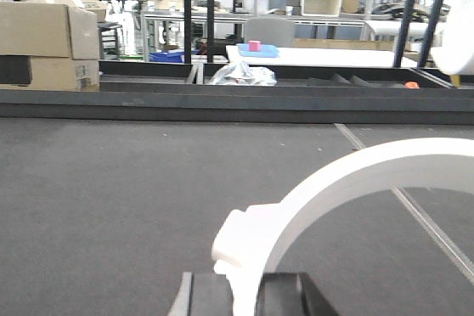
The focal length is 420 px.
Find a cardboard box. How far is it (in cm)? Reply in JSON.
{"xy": [51, 74], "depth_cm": 113.2}
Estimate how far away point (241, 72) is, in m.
1.884
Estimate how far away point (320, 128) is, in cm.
115.9
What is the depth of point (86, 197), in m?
0.774
